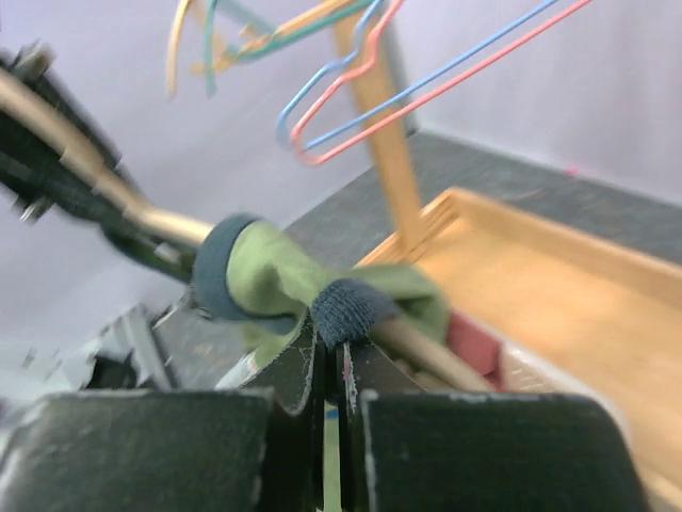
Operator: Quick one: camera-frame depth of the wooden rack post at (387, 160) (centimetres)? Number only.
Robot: 54.1
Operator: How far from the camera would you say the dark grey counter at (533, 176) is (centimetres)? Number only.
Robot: 72.0
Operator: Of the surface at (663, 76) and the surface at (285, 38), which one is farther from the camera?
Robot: surface at (663, 76)
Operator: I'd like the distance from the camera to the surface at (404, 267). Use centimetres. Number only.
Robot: 46.4
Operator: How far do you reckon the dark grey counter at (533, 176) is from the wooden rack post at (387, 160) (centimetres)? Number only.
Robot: 32.9
